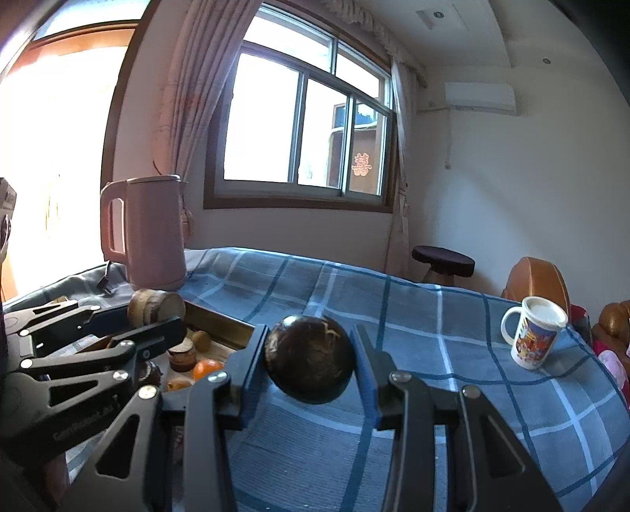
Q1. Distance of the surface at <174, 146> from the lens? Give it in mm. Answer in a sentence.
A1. The surface at <174, 146> sits 845 millimetres from the camera.

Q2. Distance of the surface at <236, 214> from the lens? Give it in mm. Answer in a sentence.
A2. The surface at <236, 214> sits 1281 millimetres from the camera.

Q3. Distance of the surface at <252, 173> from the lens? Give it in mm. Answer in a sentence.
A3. The surface at <252, 173> sits 1368 millimetres from the camera.

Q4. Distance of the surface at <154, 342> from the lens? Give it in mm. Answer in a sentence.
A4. The surface at <154, 342> sits 109 millimetres from the camera.

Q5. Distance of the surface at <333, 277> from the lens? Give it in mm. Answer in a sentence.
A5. The surface at <333, 277> sits 452 millimetres from the camera.

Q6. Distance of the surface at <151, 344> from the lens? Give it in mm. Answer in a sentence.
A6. The surface at <151, 344> sits 106 millimetres from the camera.

